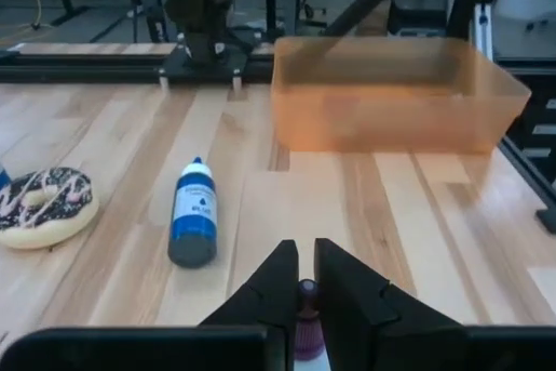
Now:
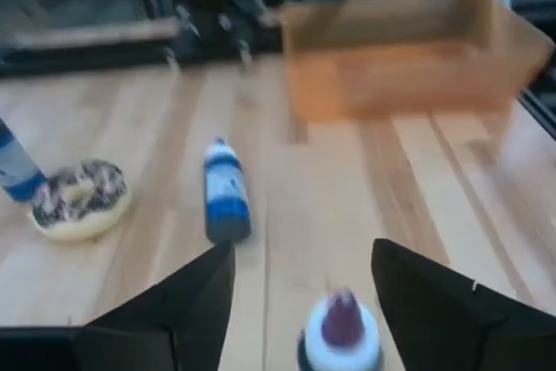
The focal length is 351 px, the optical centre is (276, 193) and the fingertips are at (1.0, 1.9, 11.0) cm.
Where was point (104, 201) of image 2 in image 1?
[65, 209]
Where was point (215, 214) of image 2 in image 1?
[179, 233]
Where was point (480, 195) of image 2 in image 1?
[456, 236]
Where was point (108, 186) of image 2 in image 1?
[72, 194]
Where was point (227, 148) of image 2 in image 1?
[203, 169]
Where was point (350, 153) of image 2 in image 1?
[329, 184]
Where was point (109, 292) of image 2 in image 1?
[55, 307]
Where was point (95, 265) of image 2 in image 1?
[46, 276]
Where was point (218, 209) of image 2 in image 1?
[183, 228]
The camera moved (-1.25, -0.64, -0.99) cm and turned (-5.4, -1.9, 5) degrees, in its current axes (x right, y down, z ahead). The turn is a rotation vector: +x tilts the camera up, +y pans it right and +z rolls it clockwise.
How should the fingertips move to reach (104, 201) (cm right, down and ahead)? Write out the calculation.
Same point in image 1: (65, 209)
Lens distortion: small
Without the rotation = (65, 209) rotated by (5.4, 1.9, -5) degrees = (82, 193)
Shift in x = 82 − 104 = -22 px
Pixels from centre = 82 − 276 = -194 px
Depth = (focal length × move right − pixels from centre × move ahead) ÷ shift = (351 × (-1.25) − (-194) × (-0.99)) ÷ (-22) = (-438.75 − 192.06) ÷ (-22) = -630.81 ÷ (-22) = 28.7 cm
Right of the camera = (x − centre x) × depth ÷ focal length = (104 − 276) × 28.7 ÷ 351 = -14.1 cm
Down from the camera = (y − centre y) × depth ÷ focal length = (201 − 193) × 28.7 ÷ 351 = 0.7 cm
From the fingertips = (right, down, depth) − fingertips = (-14.1, 0.7, 28.7) − (1.0, 1.9, 11.0) = (-15.1, -1.2, 17.7) cm
Between the fingers? no
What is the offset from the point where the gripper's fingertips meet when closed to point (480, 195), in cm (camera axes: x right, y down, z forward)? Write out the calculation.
Same point in image 1: (456, 236)
Lens distortion: small
Without the rotation = (456, 236) rotated by (5.4, 1.9, -5) degrees = (472, 187)
Shift in x = 472 − 480 = -8 px, too small to triangulate
Depth ≈ 29.1 cm
Right of the camera ≈ 17.1 cm
Down from the camera ≈ 0.1 cm
From the fingertips = (right, down, depth) − fingertips = (17.1, 0.1, 29.1) − (1.0, 1.9, 11.0) = (16.1, -1.8, 18.1) cm
Between the fingers? no
